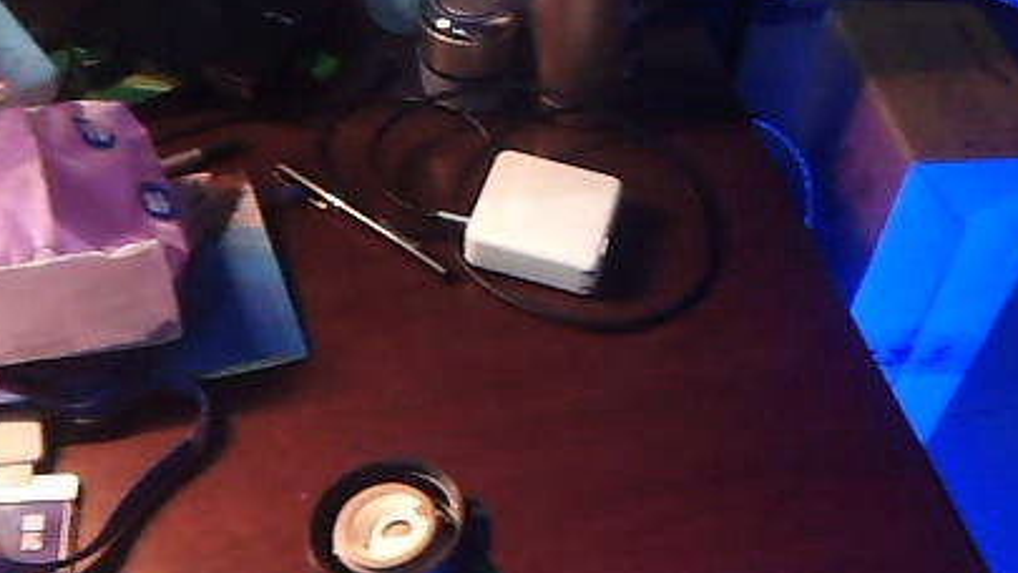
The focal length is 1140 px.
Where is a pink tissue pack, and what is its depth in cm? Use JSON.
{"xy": [56, 207], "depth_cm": 55.4}
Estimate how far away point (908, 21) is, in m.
0.808
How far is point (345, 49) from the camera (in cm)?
79.0
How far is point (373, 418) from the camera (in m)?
0.606
